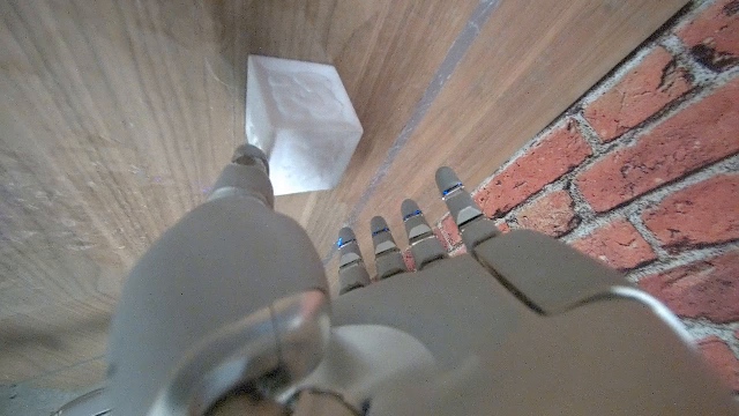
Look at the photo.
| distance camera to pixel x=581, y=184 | 14.1 inches. |
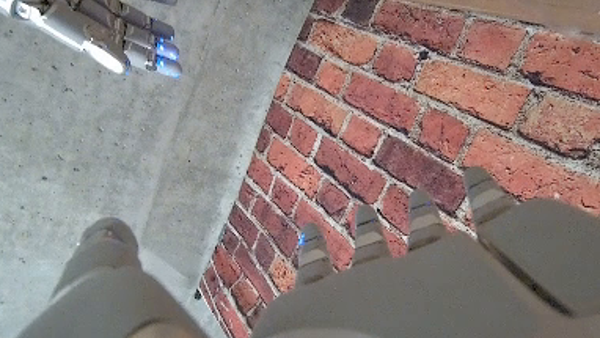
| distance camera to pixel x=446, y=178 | 20.7 inches. |
